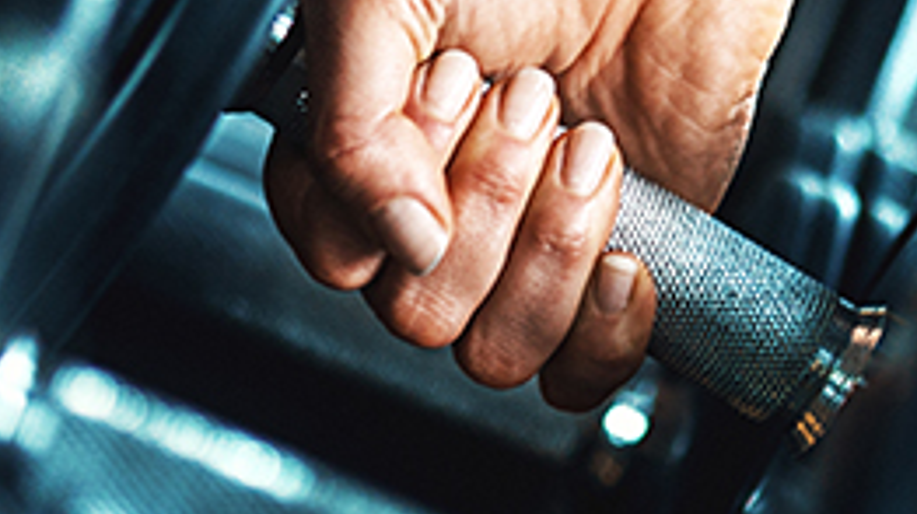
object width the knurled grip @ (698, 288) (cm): 3
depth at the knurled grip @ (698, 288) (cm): 56
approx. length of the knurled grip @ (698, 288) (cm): 15
